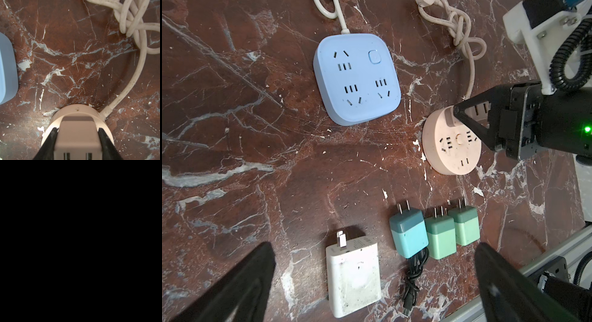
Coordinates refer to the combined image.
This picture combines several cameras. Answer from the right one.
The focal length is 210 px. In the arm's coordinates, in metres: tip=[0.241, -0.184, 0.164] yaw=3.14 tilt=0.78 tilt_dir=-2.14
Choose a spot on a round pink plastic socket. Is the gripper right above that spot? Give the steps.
Round pink plastic socket: at (450, 152)
Spot straight below the gripper: (309, 210)
Gap right in the picture ≈ 0.192 m
Gap up in the picture ≈ 0.066 m
Picture right, in the arm's axes = (cos(yaw), sin(yaw)) = (cos(3.14), sin(3.14)) = (-1.000, 0.002)
Picture up, in the arm's axes = (-sin(yaw), cos(yaw)) = (-0.002, -1.000)
Move = gap right · picture right + gap up · picture up = 0.192 · (-1.000, 0.002) + 0.066 · (-0.002, -1.000) = (-0.192, -0.066) m
Goal = tip + move = (0.241, -0.184) + (-0.192, -0.066) = (0.049, -0.250) m
Length of the move = √((-0.192)² + (-0.066)²) = 0.203 m
Lined up (within 0.02 m)? 0.203 ≥ 0.02, so no
